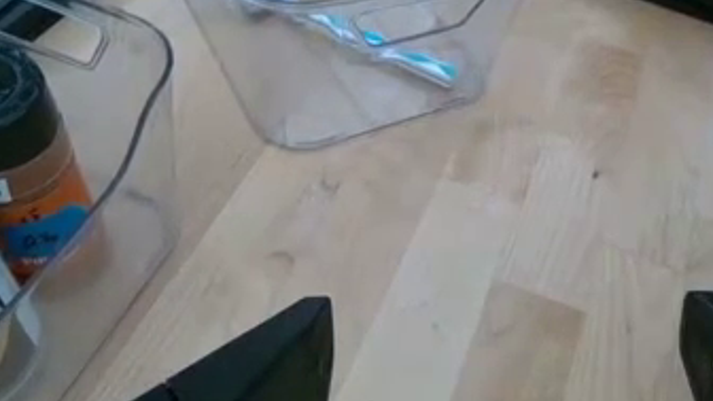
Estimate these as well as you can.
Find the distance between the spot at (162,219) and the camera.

32.8 cm

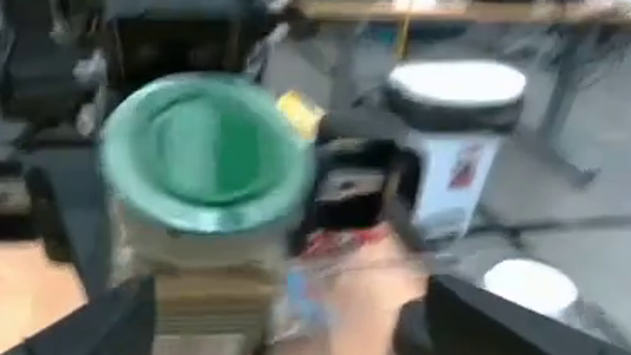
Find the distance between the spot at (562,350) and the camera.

7.6 cm

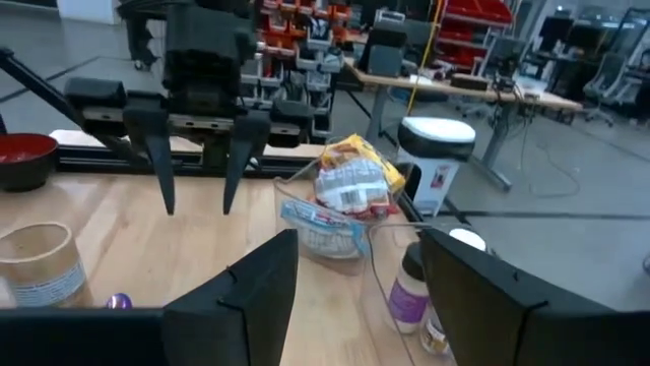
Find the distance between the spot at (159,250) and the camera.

47.0 cm

